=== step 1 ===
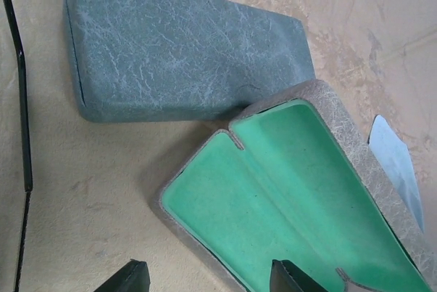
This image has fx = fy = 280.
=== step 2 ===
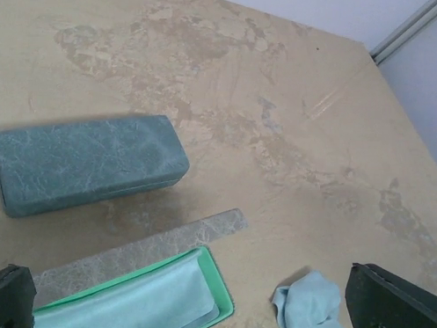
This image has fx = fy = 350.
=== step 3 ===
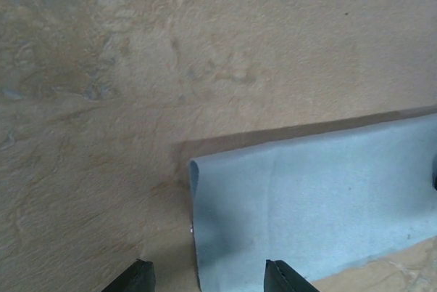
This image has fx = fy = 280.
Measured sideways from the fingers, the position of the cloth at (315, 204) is 4 cm right.
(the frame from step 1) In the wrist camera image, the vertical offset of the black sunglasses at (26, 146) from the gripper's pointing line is 3 cm up.
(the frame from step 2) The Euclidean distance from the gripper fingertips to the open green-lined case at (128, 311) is 20 cm.
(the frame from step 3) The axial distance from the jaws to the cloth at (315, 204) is 3 cm.
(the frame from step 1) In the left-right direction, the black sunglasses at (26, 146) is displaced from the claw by 8 cm left.
